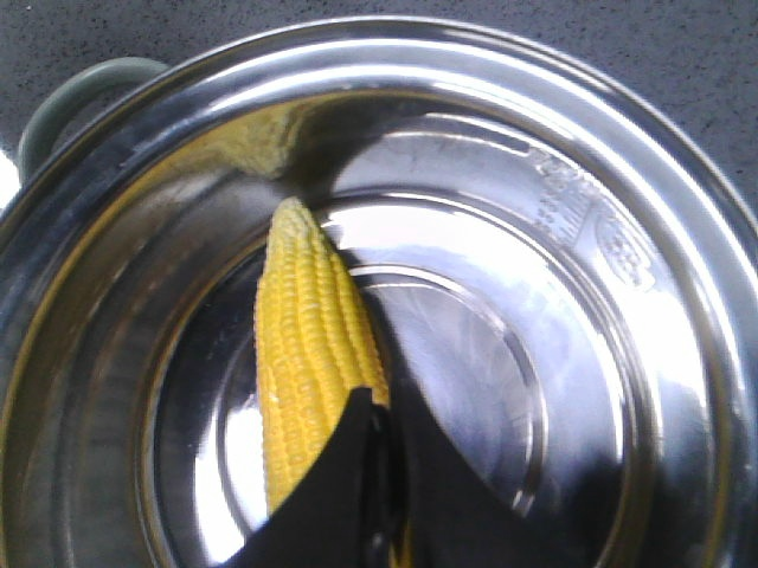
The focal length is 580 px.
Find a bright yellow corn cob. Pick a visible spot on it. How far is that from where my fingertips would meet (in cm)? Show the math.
Where the fingertips would meet: pixel (390, 430), depth ≈ 11.7 cm
Bright yellow corn cob: pixel (314, 340), depth ≈ 18.1 cm
Forward = object depth − fingertip depth = 18.1 − 11.7 = 6.4 cm
Right of the fingertips ≈ -2.2 cm
Down from the fingertips ≈ -1.0 cm
Straight-line distance = √(forward² + right² + down²) = √(6.4² + (-2.2)² + (-1.0)²) = 6.8 cm
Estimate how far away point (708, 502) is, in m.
0.14
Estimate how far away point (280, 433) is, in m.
0.17
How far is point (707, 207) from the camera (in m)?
0.14
